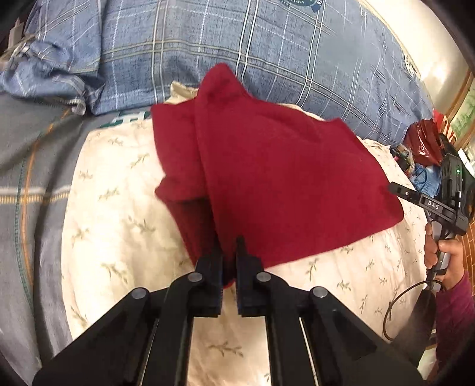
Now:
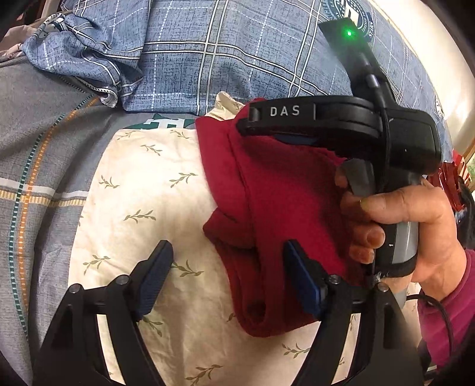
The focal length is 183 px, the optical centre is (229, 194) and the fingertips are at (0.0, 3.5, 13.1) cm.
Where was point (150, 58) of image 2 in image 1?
[108, 66]
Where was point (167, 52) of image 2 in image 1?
[122, 57]
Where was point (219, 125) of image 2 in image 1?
[171, 110]
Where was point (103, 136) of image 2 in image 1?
[78, 140]
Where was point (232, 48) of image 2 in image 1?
[176, 42]
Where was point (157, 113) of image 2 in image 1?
[122, 111]
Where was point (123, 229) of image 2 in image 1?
[98, 207]
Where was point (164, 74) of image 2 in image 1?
[122, 76]
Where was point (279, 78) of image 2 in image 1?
[224, 59]
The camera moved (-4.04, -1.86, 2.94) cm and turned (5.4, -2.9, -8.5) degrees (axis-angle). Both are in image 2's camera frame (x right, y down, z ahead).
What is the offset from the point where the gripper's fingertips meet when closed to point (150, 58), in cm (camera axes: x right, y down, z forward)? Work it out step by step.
Match in image 1: (108, 66)
Lens distortion: too large to triangulate
Depth by eye ~ 19.5 cm
Right of the camera ~ -11.6 cm
Down from the camera ~ -20.0 cm
Offset = (right, down, depth) - fingertips = (-11.6, -20.0, 19.5) - (0.0, 3.5, 13.1) = (-11.6, -23.5, 6.4) cm
Between the fingers? no
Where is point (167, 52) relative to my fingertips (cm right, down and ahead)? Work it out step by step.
Match in image 1: (122, 57)
Lens distortion: too large to triangulate
Depth by eye ~ 19.3 cm
Right of the camera ~ -8.8 cm
Down from the camera ~ -20.4 cm
Offset = (right, down, depth) - fingertips = (-8.8, -20.4, 19.3) - (0.0, 3.5, 13.1) = (-8.8, -23.9, 6.2) cm
Between the fingers? no
